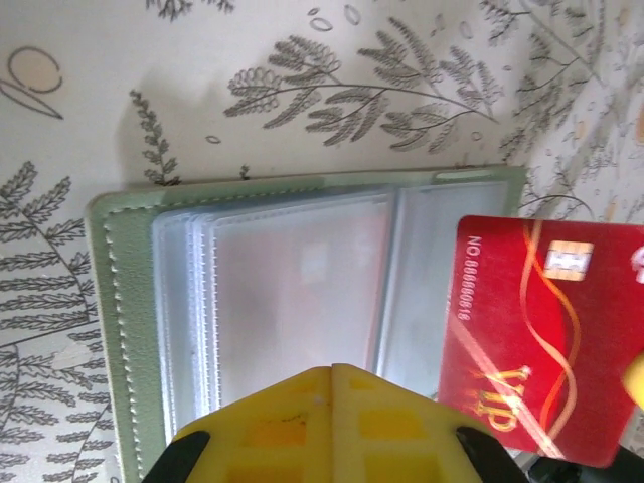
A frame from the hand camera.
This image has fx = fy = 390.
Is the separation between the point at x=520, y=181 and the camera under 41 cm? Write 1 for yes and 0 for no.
1
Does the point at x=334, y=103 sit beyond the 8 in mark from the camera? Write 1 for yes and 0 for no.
0
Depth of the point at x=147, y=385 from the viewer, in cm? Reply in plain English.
The point at x=147, y=385 appears at a camera distance of 9.6 cm.
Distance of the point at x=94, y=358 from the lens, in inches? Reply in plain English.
The distance between the lens and the point at x=94, y=358 is 3.5 in.
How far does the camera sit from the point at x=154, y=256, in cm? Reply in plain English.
From the lens, the point at x=154, y=256 is about 8.3 cm away.
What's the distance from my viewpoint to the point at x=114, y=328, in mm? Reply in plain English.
The camera is separated from the point at x=114, y=328 by 87 mm.
